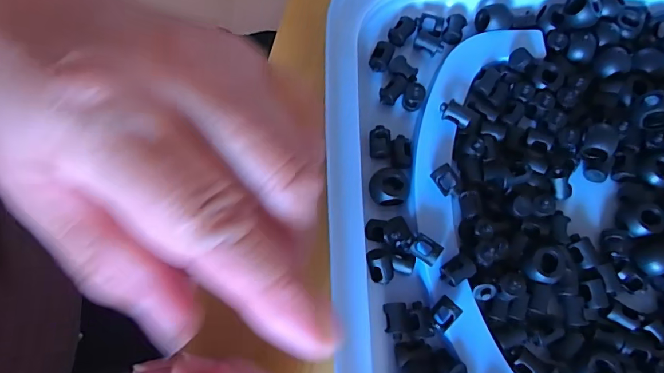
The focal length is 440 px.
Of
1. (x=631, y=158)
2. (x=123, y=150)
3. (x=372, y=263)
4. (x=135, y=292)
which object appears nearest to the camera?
(x=123, y=150)

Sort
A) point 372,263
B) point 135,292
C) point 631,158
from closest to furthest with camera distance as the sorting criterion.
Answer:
point 135,292 → point 372,263 → point 631,158

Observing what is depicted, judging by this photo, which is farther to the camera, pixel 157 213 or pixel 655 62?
pixel 655 62

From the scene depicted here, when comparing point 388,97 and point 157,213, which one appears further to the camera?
point 388,97

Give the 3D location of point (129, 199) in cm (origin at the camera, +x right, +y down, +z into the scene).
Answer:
(-4.4, 0.3, 9.7)

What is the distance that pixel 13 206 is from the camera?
0.123m

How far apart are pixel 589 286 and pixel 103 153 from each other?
0.191m

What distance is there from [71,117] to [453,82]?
0.170m

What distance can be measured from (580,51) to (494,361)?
15.5cm

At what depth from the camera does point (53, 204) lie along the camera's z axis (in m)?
0.119

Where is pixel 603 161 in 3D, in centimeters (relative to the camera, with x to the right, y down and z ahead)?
(12.1, -1.1, 19.8)

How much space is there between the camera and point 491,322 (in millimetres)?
185

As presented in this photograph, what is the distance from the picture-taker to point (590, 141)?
0.644 ft

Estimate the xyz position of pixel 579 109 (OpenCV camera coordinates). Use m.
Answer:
(0.118, -0.037, 0.211)

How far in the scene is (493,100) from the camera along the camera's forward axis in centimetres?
21.5

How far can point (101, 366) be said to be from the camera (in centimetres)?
22.6

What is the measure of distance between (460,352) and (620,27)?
18.0 cm

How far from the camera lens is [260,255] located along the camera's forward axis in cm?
10.1

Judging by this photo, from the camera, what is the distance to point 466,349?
0.594 ft

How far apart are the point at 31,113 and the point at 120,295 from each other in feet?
0.166

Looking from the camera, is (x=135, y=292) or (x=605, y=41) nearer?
(x=135, y=292)

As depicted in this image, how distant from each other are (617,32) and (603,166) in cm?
7.5

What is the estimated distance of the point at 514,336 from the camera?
7.26 inches
